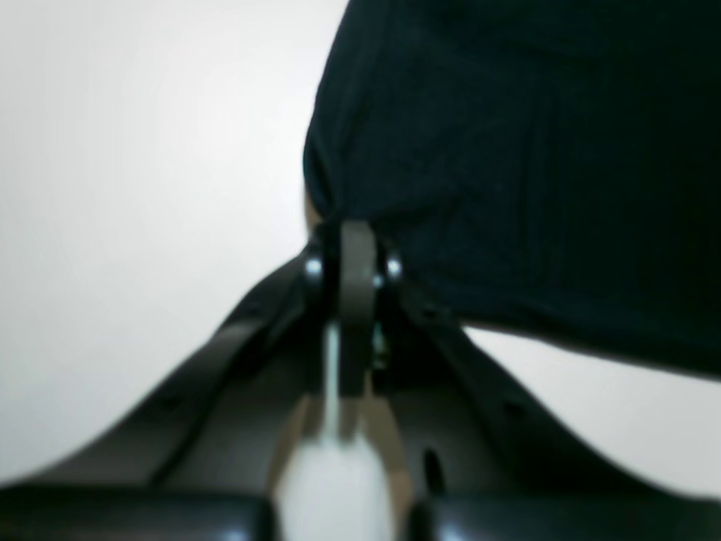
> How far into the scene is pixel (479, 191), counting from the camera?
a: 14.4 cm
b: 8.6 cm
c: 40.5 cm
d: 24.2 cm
a
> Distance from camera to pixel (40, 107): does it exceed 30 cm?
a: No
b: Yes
a
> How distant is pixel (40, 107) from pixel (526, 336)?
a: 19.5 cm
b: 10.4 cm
a
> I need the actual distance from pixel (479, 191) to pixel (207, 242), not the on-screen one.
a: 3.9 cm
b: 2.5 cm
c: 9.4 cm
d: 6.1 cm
c
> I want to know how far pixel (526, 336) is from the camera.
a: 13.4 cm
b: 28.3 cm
a
